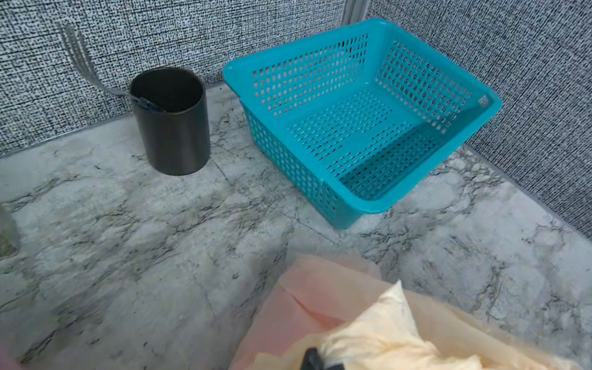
Between pixel x=20, y=139 and pixel x=91, y=227, what's closest to the camera?

pixel x=91, y=227

does pixel x=493, y=295 exceed 80cm in distance from the camera
Write 1 for yes and 0 for no.

0

Need the closer of pixel x=78, y=306 and pixel x=539, y=25 to the camera.

pixel x=78, y=306

Report the depth value at pixel x=416, y=89. Measure in cm. A rough figure will do. Digits only.

54

how about pixel x=433, y=286, is it farther than 59cm from the camera
Write 1 for yes and 0 for no.

0

what is distance between pixel x=91, y=227 and pixel x=416, y=89
Measure in cm. A rough figure will do. Digits only.

51

